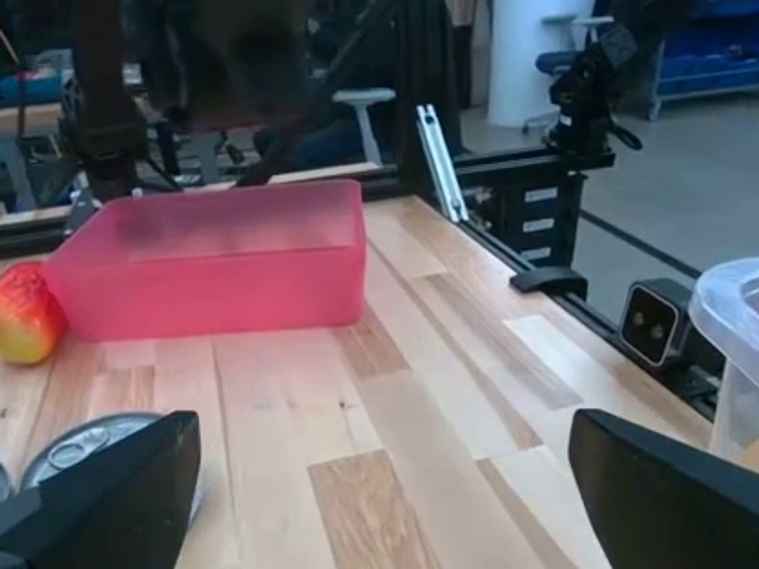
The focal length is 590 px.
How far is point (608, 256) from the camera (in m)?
2.520
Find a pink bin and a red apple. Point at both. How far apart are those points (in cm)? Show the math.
Pink bin: at (234, 261), depth ≈ 43.4 cm
Red apple: at (22, 318), depth ≈ 42.7 cm
Difference across the image ≈ 15.8 cm
Depth difference = 43.4 - 42.7 = 0.7 cm
Straight-line distance = sqrt(difference across the image^2 + depth difference^2) = sqrt(15.8^2 + 0.7^2) = 15.8 cm
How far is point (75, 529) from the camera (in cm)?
6.5
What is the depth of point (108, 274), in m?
0.438
